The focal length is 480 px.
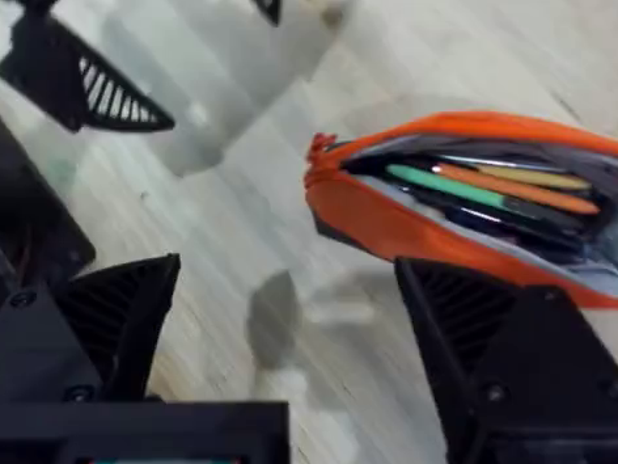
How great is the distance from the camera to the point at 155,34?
43.3 centimetres

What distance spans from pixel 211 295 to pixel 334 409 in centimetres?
13.9

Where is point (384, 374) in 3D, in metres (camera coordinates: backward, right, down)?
(-0.389, 0.060, 0.114)

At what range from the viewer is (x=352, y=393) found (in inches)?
15.40

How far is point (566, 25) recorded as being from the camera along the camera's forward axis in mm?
385

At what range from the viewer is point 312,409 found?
1.295 ft

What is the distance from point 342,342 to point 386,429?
0.075 metres

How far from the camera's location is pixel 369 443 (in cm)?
38.8

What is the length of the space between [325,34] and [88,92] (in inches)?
8.41

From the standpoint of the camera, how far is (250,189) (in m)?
0.412

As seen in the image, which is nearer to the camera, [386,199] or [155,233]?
[386,199]

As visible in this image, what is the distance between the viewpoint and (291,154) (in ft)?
1.341

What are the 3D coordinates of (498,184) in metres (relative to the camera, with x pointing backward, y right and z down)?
(-0.340, 0.131, -0.033)

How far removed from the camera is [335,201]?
34.2cm

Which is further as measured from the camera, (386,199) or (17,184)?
(17,184)

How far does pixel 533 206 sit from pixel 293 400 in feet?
0.776

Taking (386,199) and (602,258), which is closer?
(386,199)

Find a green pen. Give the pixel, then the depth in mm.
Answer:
(449, 186), 343 mm
